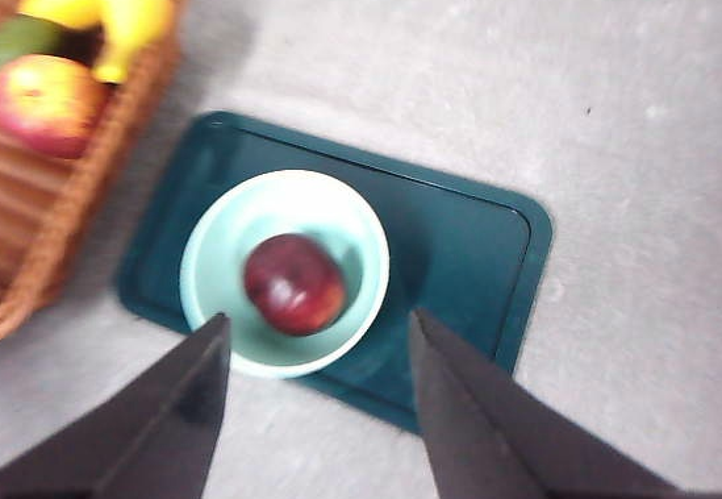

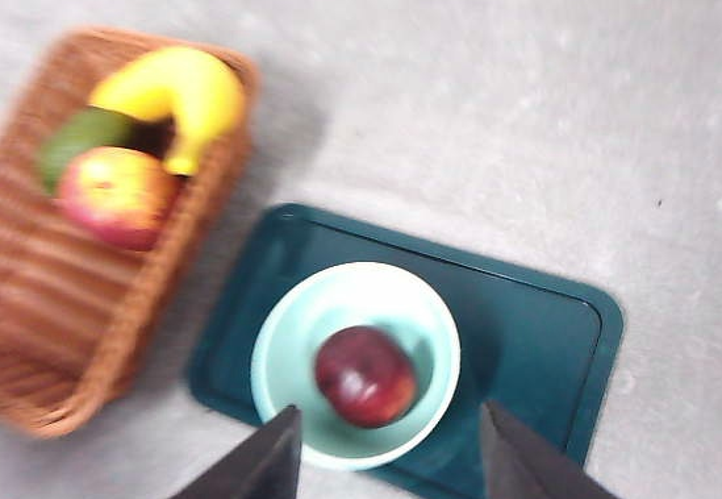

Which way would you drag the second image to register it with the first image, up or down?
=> up
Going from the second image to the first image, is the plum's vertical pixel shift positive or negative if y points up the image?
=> positive
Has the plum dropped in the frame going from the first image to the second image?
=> yes
